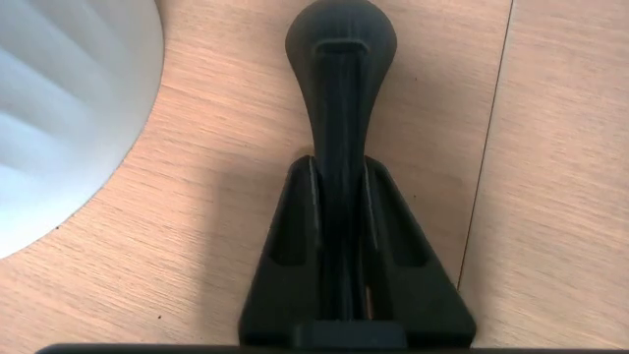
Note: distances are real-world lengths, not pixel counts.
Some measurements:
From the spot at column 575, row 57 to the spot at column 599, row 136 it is 0.042 m.
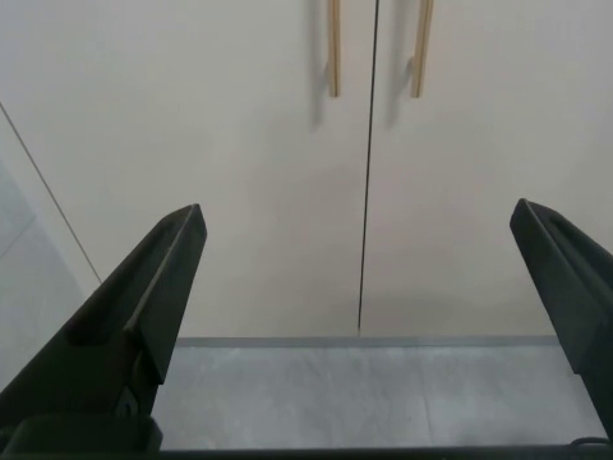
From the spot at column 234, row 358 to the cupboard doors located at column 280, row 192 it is 0.421 m.
